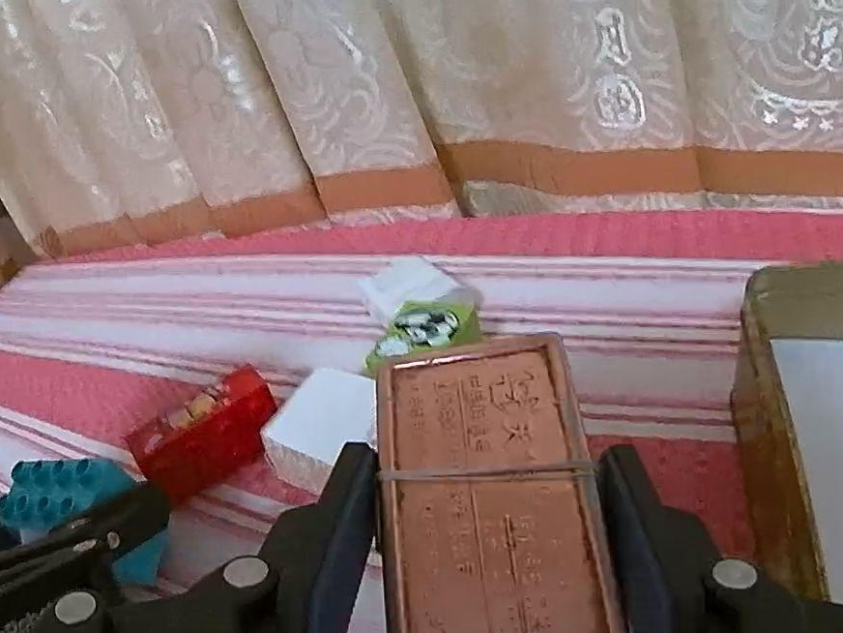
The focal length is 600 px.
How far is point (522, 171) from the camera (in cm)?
36.0
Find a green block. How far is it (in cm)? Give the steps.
Position in the image: (421, 325)
Endpoints: (380, 338), (475, 312)
Span in pixels = sqrt((475 - 380)^2 + (338 - 312)^2) = 98 px
Actual span: about 3.9 cm
Depth = focal length * actual span / span in pixels = 600 * 3.9 / 98 = 23.9 cm
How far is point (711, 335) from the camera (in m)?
0.244
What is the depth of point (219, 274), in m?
0.374
